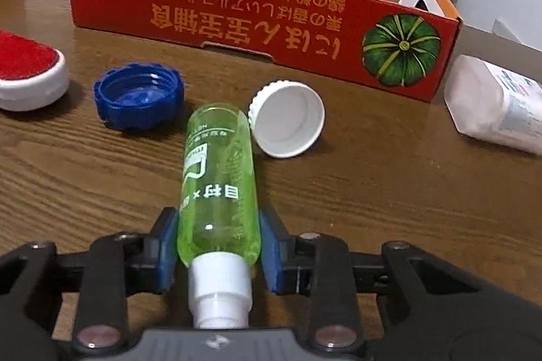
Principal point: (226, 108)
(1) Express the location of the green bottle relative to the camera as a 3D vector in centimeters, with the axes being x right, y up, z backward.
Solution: (0.0, -3.1, -12.3)
